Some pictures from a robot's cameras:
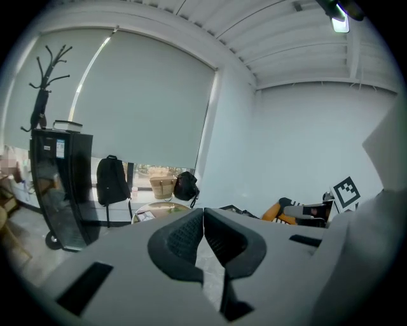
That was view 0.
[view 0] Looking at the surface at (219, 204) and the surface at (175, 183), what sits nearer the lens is the surface at (175, 183).
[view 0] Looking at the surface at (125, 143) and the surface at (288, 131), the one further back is the surface at (288, 131).
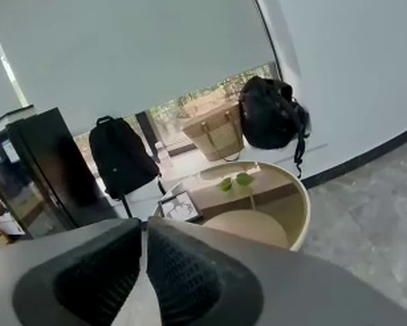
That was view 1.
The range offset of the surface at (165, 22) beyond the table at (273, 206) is 17 cm.
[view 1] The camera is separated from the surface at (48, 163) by 83 cm.
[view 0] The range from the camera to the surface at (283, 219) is 106 cm.
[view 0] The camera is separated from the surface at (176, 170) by 157 cm.
